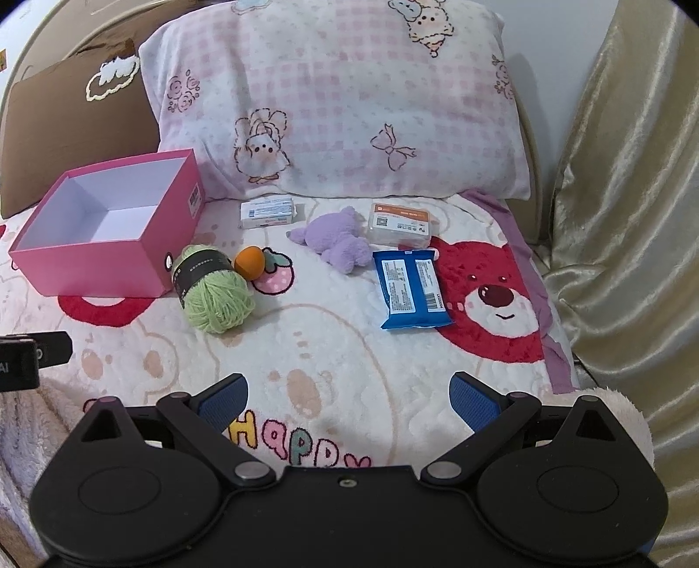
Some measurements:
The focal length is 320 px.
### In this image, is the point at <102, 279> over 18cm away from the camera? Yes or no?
yes

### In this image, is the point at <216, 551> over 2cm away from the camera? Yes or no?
yes

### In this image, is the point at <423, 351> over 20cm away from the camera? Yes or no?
yes

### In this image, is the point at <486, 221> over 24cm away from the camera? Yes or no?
yes

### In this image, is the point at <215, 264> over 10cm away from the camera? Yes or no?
yes

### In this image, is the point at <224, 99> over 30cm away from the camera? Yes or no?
yes

